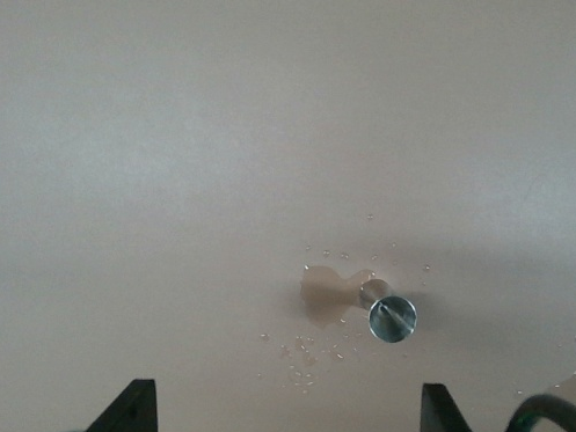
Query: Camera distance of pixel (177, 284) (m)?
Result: 0.557
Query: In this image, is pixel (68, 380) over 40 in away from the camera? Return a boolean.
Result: false
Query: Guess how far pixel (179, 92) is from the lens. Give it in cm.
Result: 54.9
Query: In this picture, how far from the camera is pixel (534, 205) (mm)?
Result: 543
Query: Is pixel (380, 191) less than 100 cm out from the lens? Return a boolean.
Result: true
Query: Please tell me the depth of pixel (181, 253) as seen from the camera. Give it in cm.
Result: 55.6
